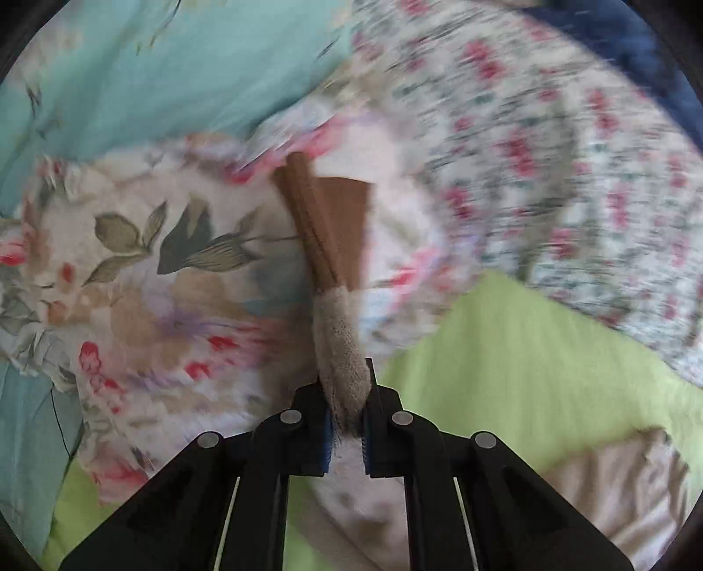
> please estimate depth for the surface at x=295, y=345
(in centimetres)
About 15.2 centimetres.
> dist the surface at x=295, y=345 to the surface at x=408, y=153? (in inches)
About 8.8 inches.
